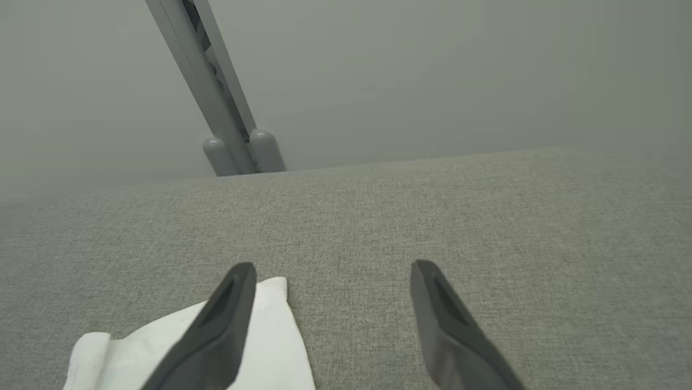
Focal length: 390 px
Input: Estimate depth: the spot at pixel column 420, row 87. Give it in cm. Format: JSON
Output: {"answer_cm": 51.1}
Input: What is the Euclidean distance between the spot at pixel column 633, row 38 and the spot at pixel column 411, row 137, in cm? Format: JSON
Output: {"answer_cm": 26.4}
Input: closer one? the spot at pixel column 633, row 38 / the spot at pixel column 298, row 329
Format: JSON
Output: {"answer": "spot at pixel column 298, row 329"}
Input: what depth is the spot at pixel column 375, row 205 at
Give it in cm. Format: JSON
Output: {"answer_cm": 25.0}
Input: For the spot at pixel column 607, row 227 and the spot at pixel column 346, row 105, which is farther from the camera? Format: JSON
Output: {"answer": "spot at pixel column 346, row 105"}
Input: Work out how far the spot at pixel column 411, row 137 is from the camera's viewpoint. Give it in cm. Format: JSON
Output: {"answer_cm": 56.3}
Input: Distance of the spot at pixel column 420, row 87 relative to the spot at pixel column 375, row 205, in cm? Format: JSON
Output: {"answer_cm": 30.6}
